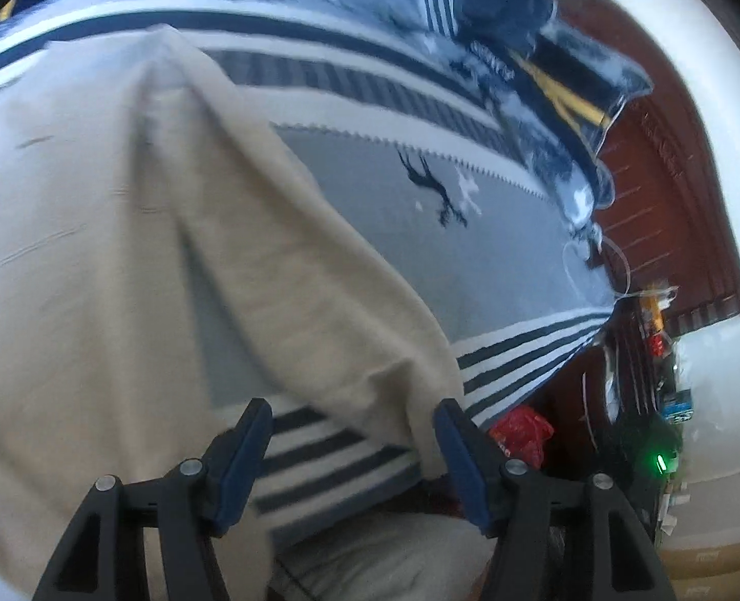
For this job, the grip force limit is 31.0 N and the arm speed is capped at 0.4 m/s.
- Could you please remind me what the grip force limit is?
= It is 31.0 N.
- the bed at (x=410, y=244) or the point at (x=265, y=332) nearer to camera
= point at (x=265, y=332)
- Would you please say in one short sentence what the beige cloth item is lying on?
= The beige cloth item is lying on the bed.
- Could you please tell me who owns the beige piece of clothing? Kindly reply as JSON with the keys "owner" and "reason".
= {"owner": null, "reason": "I can't tell who owns it, as the photo doesn't show that."}
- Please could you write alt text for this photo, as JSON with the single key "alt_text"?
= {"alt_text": "A beige garment spread over a bed with blue, grey and white striped bedding, with two dark gripper fingers in the foreground."}
